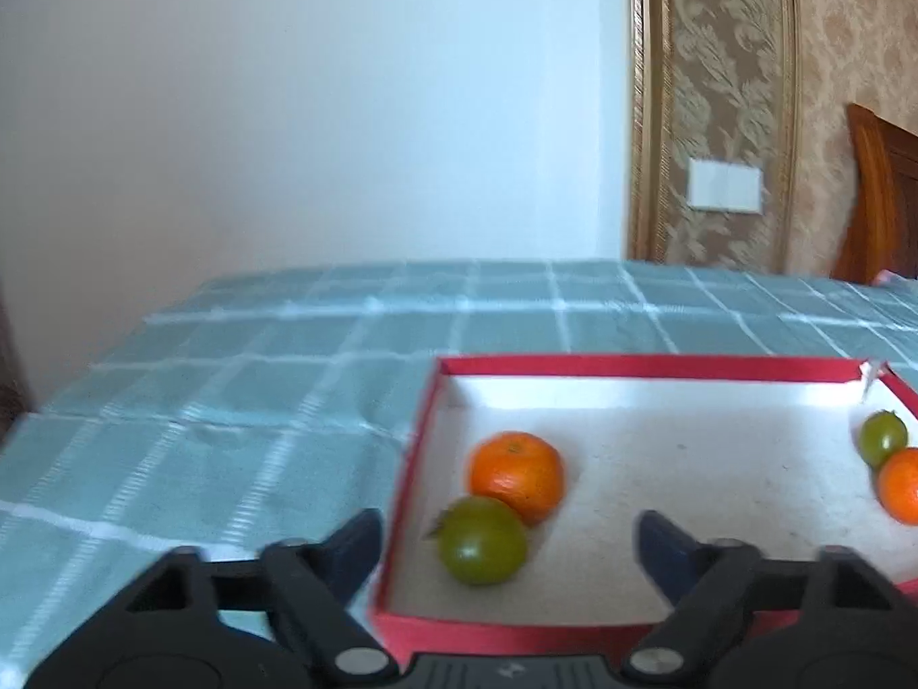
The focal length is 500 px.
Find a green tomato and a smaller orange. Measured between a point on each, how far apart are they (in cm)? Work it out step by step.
Green tomato: at (484, 542), depth ≈ 17.8 cm
Smaller orange: at (912, 485), depth ≈ 19.4 cm
Difference in the image plane ≈ 21.6 cm
Depth difference = 19.4 - 17.8 = 1.6 cm
Straight-line distance = sqrt(difference in the image plane^2 + depth difference^2) = sqrt(21.6^2 + 1.6^2) = 21.7 cm
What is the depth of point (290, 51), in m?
0.604
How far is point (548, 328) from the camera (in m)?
0.430
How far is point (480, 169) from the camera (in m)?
0.781
